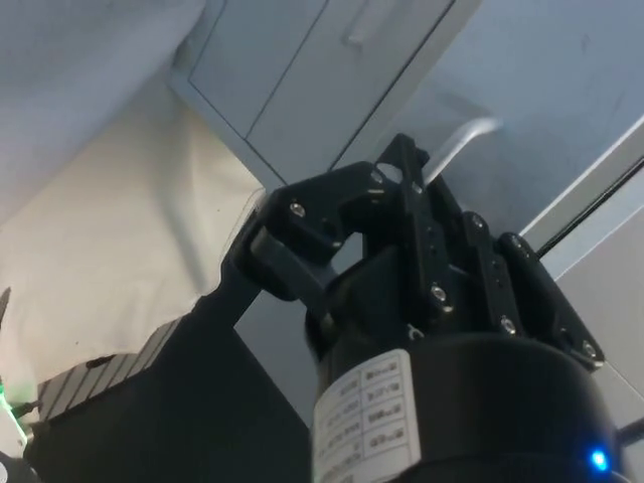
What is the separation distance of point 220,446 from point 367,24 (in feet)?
2.932

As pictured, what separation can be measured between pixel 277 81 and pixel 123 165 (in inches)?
7.80

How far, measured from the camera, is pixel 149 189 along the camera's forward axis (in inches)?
25.66

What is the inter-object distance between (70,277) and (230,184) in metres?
0.218

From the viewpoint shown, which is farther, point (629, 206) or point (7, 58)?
point (7, 58)

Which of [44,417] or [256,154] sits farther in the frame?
[44,417]

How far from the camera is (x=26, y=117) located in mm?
446

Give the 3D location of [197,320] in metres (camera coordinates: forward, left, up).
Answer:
(1.132, 0.233, -0.126)

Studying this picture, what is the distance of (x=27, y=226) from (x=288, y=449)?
732 millimetres

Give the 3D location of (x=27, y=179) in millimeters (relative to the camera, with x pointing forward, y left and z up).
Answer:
(483, 232, 57)

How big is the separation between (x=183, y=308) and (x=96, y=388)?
0.687 ft

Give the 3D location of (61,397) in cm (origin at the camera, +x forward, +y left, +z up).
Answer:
(97.0, 41.2, -22.9)

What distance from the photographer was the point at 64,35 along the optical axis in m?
0.421

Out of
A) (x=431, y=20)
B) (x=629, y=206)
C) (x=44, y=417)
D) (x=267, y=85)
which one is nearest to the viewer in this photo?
(x=629, y=206)

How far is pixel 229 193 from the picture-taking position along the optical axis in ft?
2.609

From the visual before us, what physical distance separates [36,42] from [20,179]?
118 millimetres

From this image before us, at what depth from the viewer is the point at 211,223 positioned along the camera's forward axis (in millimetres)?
818

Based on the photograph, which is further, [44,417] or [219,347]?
[219,347]

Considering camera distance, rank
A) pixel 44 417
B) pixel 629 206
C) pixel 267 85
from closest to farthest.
pixel 629 206
pixel 267 85
pixel 44 417

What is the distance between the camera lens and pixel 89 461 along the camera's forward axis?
103.8cm

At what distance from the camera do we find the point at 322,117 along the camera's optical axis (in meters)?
0.460

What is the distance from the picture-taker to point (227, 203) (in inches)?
32.37

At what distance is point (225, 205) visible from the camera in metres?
0.823
